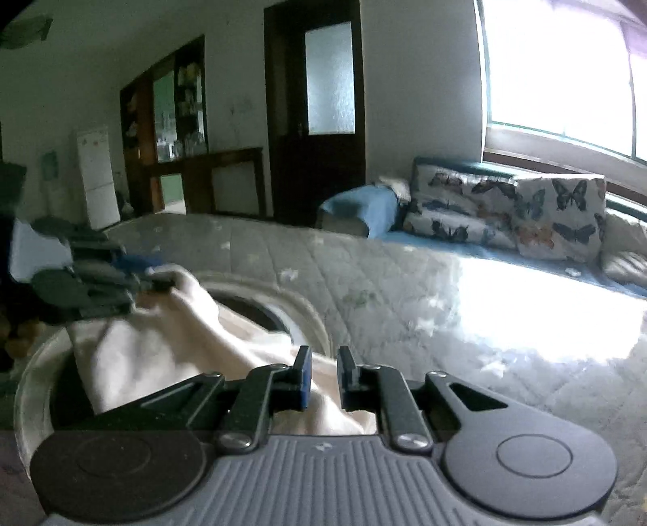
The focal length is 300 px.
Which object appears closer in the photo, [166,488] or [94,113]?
[166,488]

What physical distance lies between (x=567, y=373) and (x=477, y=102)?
5.757 ft

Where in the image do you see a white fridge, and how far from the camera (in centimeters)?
[95,174], 289.4 centimeters

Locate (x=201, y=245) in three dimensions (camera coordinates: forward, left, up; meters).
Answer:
(0.477, 0.206, 0.058)

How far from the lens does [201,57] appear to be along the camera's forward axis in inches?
87.15

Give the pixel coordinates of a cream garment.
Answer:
(162, 348)

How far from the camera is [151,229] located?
601 millimetres

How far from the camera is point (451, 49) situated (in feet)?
4.155

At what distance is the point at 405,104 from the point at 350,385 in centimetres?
192.7

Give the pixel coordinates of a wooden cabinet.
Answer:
[178,134]

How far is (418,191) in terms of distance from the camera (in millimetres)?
1532

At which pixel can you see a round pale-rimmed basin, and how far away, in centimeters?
[307, 308], 29.9 centimeters

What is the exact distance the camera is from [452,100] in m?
1.429

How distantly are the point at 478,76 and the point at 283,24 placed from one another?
1.633 meters

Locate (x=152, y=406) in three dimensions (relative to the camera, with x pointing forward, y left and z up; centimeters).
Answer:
(6.7, 4.7, -3.4)

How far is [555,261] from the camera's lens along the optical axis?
109.6 cm

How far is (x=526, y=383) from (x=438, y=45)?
1921 mm

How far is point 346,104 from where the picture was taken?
2.084 m

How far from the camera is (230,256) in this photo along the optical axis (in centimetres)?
42.5

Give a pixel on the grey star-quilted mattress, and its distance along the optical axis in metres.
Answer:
[404, 291], 0.318 metres

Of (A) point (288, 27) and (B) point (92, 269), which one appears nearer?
(B) point (92, 269)

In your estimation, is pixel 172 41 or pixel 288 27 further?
pixel 172 41
